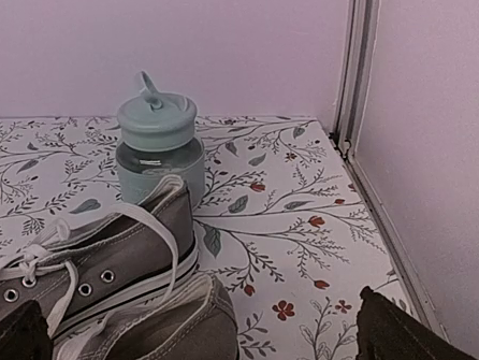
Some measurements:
the pale blue lidded jar at [159, 148] distance to camera = 28.9 cm
the pale blue lidded jar at [159, 148] sideways correction = left: 3.1 cm
